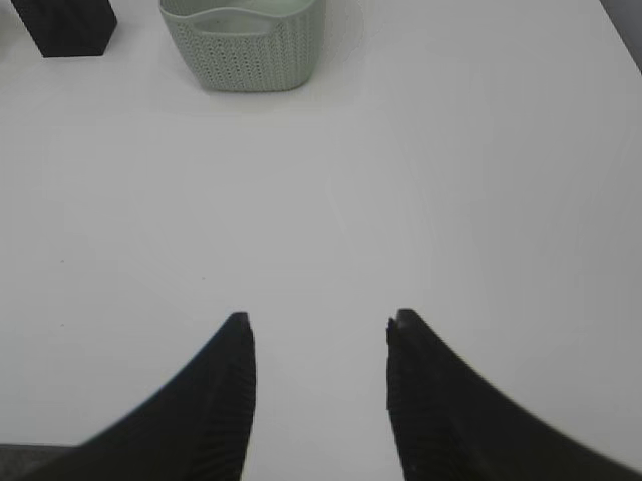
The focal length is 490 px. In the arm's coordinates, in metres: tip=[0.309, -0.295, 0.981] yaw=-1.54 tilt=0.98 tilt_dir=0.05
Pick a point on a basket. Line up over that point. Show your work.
Basket: pixel (243, 42)
Going straight down, the gripper lands at: (326, 446)
Gap right in the image ≈ -0.067 m
Gap up in the image ≈ 0.335 m
Image right, in the arm's axes = (cos(yaw), sin(yaw)) = (cos(-1.54), sin(-1.54)) = (0.031, -1.000)
Image up, in the arm's axes = (-sin(yaw), cos(yaw)) = (1.000, 0.031)
Move = gap right * image right + gap up * image up = -0.067 * (0.031, -1.000) + 0.335 * (1.000, 0.031) = (0.333, 0.077) m
New position = tip + move = (0.309, -0.295) + (0.333, 0.077) = (0.642, -0.218) m
Distance to move = sqrt(0.333^2 + 0.077^2) = 0.342 m
Lined up already (within 0.02 m)? 0.342 >= 0.02, so no
